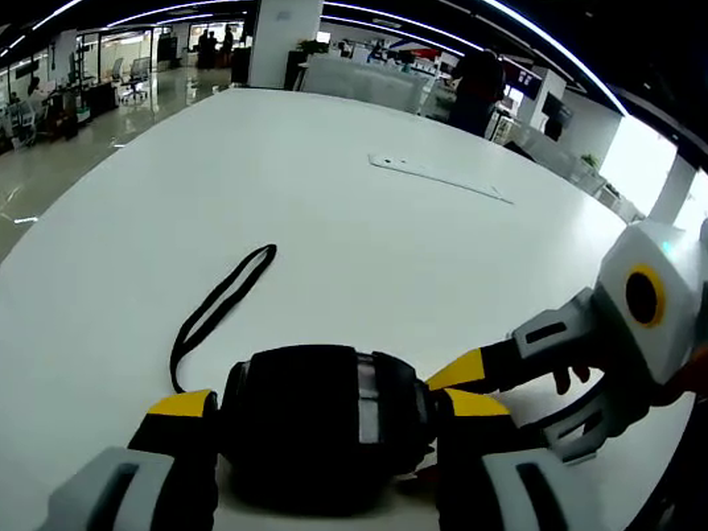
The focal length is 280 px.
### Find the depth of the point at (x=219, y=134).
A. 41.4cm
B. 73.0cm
A.

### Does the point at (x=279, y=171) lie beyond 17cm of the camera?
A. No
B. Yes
B.

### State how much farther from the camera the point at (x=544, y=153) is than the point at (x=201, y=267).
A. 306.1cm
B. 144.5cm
B.

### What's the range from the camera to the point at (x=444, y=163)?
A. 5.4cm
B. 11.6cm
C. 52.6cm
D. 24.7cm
C.

